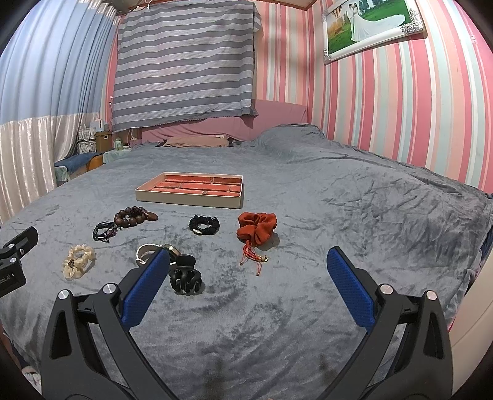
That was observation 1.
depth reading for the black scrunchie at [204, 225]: 432 millimeters
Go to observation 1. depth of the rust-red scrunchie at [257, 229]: 359 millimeters
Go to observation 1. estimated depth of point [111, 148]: 2000 millimeters
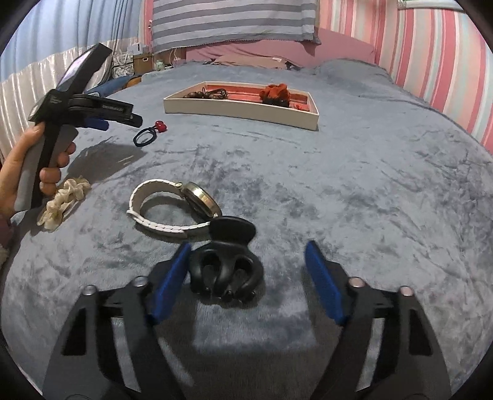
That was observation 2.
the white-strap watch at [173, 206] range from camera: 173 millimeters
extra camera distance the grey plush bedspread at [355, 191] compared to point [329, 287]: 135 millimeters
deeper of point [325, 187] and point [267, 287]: point [325, 187]
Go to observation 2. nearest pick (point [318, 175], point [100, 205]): point [100, 205]
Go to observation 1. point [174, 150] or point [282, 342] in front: point [282, 342]
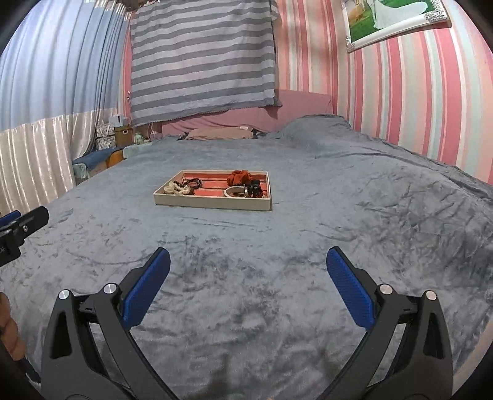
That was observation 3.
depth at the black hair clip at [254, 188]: 557 millimeters
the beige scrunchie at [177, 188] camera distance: 551 millimeters
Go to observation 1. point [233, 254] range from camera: 341 millimeters
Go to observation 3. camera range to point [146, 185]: 648 millimeters
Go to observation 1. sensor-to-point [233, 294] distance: 251 millimeters
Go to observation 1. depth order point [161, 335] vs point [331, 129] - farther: point [331, 129]
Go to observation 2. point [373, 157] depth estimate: 270 millimeters
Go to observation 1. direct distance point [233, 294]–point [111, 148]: 2600 millimeters
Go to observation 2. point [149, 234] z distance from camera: 145 millimeters
